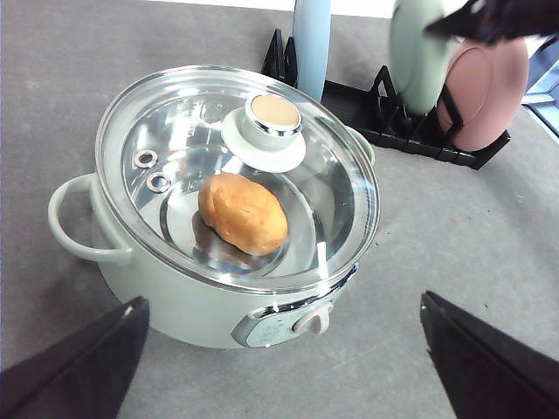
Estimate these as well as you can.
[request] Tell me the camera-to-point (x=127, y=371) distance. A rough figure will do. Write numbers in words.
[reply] Four inches
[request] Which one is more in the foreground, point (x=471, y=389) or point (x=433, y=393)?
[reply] Point (x=471, y=389)
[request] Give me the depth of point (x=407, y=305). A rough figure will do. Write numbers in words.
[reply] Nineteen inches
